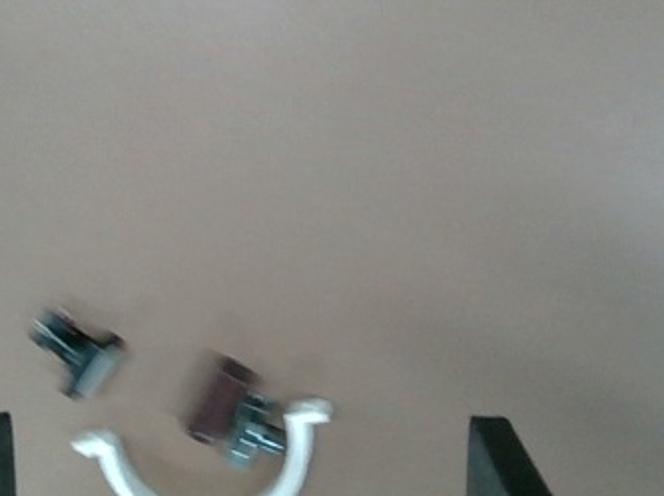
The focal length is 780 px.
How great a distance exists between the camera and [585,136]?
558mm

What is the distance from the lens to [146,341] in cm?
61.4

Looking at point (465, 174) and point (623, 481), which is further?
point (623, 481)

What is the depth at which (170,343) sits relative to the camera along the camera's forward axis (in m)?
0.613

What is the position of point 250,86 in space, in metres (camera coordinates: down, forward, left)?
(-0.120, 0.563, 0.061)

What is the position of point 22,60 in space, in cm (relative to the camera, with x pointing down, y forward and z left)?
(-14.3, 56.8, 23.7)

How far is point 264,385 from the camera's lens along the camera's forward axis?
61.5cm

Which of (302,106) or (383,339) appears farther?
(383,339)

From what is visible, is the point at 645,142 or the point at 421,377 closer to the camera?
the point at 645,142

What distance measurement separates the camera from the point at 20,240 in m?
0.601

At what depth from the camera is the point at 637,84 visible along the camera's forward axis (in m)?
0.548

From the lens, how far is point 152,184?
0.585 m

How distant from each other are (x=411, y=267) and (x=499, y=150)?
4.26 inches

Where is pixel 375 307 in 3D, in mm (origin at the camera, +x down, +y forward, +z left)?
(44, 596, -33)

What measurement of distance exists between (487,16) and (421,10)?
47 mm

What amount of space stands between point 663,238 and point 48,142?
1.521 feet

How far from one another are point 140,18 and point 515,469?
0.501m

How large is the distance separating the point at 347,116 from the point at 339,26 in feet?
0.215

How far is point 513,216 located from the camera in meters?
0.574

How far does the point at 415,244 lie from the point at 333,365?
11.4cm

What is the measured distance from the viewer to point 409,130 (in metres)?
0.564
